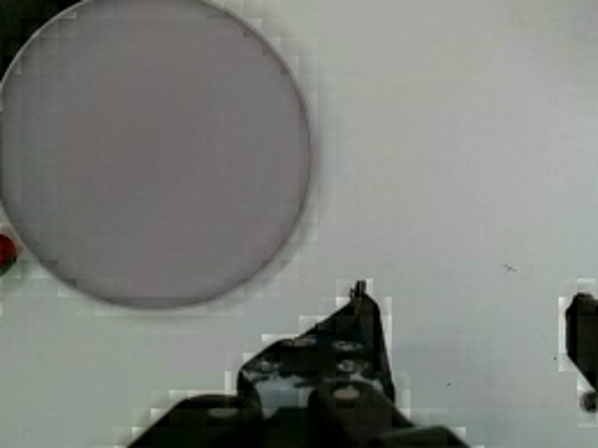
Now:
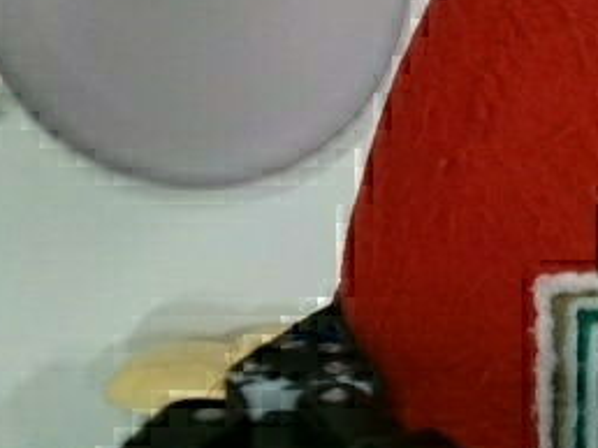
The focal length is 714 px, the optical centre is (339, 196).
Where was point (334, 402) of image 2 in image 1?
on the gripper
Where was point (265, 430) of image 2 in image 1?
on the gripper
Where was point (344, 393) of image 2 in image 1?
on the gripper
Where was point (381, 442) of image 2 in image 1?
on the gripper
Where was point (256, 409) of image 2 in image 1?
on the gripper
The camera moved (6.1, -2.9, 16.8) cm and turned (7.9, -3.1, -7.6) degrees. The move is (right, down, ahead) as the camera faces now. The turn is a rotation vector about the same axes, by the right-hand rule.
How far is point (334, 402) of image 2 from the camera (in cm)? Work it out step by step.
Same point in image 1: it moves with the camera, so can't triangulate
Depth by eye ≈ 10.7 cm
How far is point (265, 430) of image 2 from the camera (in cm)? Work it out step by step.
Same point in image 1: it moves with the camera, so can't triangulate
Depth by eye ≈ 10.5 cm
